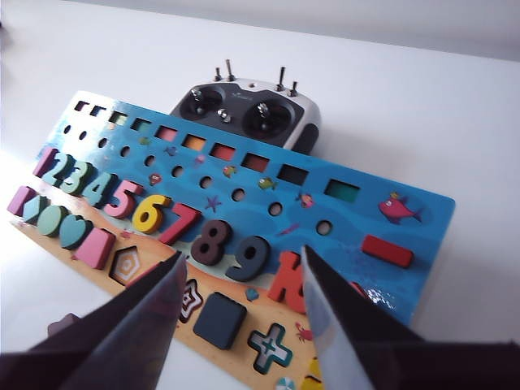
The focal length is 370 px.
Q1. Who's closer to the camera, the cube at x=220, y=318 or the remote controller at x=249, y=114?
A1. the cube

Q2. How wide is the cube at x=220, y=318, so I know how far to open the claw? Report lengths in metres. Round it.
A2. 0.03 m

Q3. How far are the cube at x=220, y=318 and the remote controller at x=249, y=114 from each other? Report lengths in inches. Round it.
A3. 8 in

